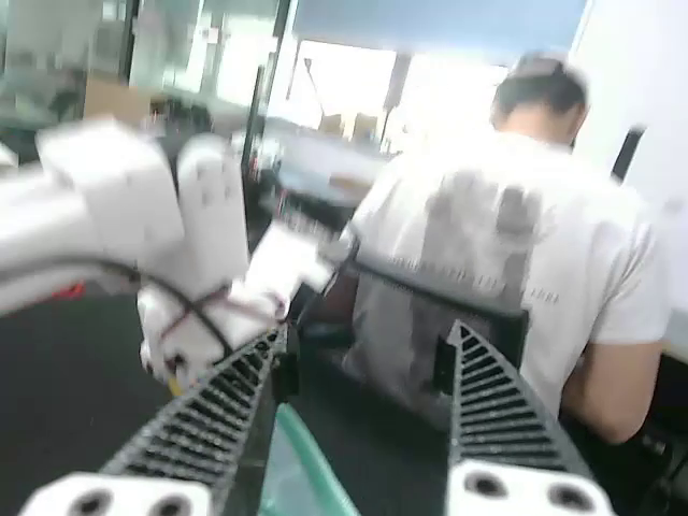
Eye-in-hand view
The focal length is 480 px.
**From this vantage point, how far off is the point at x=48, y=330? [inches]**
Maybe 20.9 in.

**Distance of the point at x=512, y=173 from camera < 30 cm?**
no

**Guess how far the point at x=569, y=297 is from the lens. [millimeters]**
Maybe 606 mm.

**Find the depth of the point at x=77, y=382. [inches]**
Approximately 18.3 in.

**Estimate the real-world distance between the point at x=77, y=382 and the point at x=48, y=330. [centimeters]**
About 10.2 cm.

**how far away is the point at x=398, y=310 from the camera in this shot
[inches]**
25.4 in or so.

